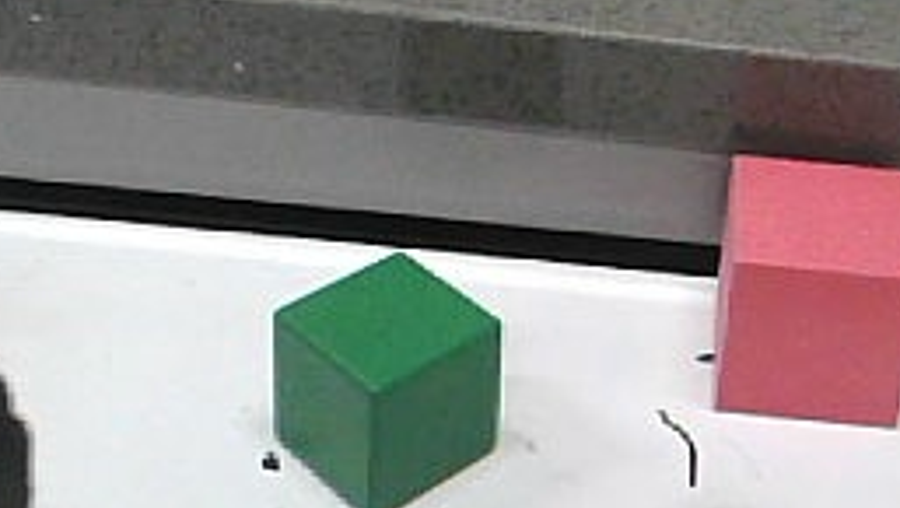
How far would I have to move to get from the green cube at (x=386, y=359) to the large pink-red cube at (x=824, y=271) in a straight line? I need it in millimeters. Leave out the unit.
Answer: 132
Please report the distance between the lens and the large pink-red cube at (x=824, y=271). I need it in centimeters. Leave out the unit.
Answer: 51.7
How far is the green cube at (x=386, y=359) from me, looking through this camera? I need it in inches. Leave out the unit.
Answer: 18.8
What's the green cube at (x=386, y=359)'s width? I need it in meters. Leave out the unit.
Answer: 0.071
